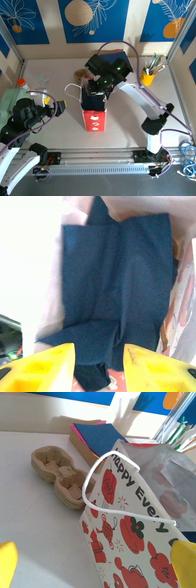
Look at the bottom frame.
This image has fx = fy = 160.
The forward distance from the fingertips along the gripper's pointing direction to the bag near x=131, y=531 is 11.4 cm.
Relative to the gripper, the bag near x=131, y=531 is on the right.
